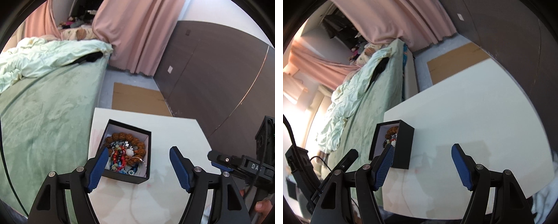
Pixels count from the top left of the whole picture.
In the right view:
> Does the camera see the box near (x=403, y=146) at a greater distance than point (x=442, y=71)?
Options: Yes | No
No
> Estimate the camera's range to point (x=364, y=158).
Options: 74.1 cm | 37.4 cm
37.4 cm
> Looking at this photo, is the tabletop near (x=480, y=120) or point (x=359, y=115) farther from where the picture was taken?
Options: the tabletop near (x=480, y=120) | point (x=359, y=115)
point (x=359, y=115)
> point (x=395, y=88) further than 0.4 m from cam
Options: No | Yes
Yes
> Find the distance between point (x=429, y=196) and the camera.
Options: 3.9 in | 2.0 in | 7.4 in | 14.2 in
7.4 in
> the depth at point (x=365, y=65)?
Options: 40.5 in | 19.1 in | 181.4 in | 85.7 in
40.5 in
